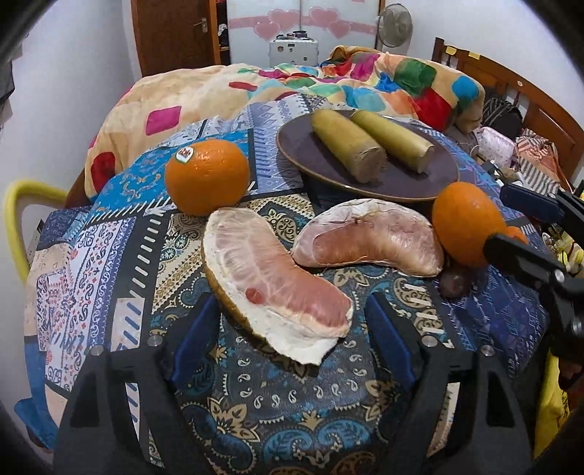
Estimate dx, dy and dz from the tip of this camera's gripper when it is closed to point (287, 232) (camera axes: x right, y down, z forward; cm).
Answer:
(-0.4, -3.7, 2.5)

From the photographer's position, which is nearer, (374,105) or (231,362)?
(231,362)

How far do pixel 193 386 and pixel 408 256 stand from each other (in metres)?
0.15

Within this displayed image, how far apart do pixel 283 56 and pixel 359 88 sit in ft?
3.85

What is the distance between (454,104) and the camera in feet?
1.42

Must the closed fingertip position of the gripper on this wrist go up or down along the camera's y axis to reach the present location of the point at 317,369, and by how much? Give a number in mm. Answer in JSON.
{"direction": "down", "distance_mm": 32}

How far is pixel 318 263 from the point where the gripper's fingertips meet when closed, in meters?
0.02

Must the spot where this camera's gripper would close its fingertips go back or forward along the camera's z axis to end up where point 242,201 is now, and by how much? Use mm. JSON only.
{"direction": "forward", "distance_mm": 50}

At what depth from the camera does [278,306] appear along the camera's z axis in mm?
103

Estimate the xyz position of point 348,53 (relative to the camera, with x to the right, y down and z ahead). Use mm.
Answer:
(266, -870, 787)

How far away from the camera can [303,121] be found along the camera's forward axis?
0.794ft

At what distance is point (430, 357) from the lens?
58 millimetres

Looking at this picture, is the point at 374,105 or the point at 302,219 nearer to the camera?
the point at 302,219

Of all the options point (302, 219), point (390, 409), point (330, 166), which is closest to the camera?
point (390, 409)

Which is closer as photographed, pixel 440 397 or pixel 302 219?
pixel 440 397

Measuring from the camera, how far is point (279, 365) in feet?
0.33

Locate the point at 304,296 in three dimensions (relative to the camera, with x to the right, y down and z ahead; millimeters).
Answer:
(6, 31, 111)

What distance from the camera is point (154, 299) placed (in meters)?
0.12

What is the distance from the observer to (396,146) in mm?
187

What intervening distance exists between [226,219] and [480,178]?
30.2 cm

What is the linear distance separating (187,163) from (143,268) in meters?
0.08

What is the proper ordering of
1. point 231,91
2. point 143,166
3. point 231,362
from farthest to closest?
point 231,91, point 143,166, point 231,362

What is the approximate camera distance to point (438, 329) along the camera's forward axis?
0.10 metres

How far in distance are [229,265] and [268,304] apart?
0.100 feet

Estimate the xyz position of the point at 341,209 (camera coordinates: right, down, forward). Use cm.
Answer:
(3.0, -1.6, 13.8)

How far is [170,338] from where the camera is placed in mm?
70
